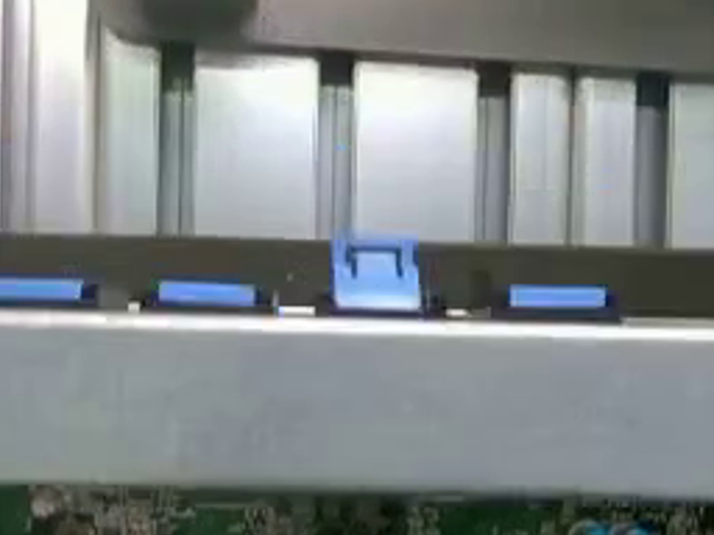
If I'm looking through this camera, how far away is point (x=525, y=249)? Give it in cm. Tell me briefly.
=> The range from the camera to point (x=525, y=249) is 26.1 cm.
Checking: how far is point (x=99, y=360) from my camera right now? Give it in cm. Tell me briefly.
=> Point (x=99, y=360) sits 10.5 cm from the camera.
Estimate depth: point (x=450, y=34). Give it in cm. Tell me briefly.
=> Point (x=450, y=34) has a depth from the camera of 27.7 cm.
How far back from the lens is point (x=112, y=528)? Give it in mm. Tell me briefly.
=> From where the picture was taken, point (x=112, y=528) is about 253 mm away.
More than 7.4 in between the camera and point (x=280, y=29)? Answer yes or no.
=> Yes
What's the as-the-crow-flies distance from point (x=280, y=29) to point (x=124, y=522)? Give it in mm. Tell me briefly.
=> A string stretched from point (x=280, y=29) to point (x=124, y=522) would measure 126 mm.
